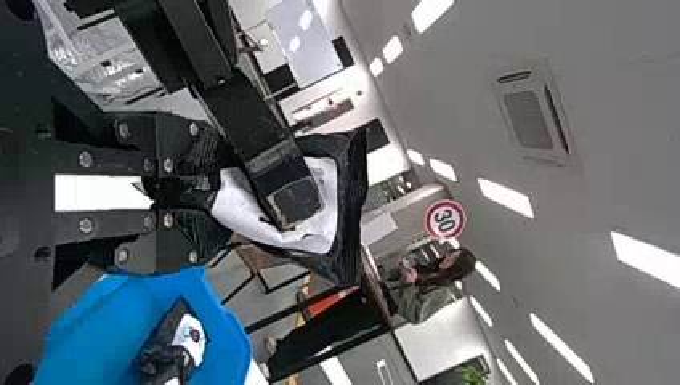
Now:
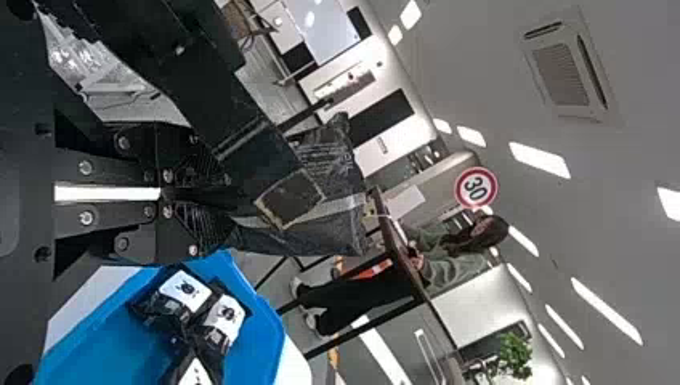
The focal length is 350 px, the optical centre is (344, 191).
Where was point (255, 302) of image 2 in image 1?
[224, 318]
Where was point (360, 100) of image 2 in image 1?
[338, 125]
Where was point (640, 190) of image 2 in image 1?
[596, 233]
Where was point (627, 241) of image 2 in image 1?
[583, 281]
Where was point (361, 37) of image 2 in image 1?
[344, 66]
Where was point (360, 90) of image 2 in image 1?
[338, 116]
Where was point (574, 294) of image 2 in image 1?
[532, 329]
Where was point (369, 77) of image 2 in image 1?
[348, 105]
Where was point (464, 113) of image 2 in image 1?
[438, 145]
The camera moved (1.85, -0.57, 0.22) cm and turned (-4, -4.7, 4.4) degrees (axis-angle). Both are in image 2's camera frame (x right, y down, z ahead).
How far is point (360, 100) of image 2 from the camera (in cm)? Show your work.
Match in image 1: (338, 125)
Lens distortion: small
With the camera's turn undone = (338, 125) rotated by (4, 4.7, -4.4) degrees = (361, 99)
Parallax in x = 361 - 360 = 1 px, too small to triangulate
Depth ≈ 663.0 cm
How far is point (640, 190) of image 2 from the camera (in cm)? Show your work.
Match in image 1: (596, 233)
Lens distortion: small
With the camera's turn undone = (596, 233) rotated by (4, 4.7, -4.4) degrees = (643, 189)
Parallax in x = 643 - 640 = 3 px, too small to triangulate
Depth ≈ 267.4 cm
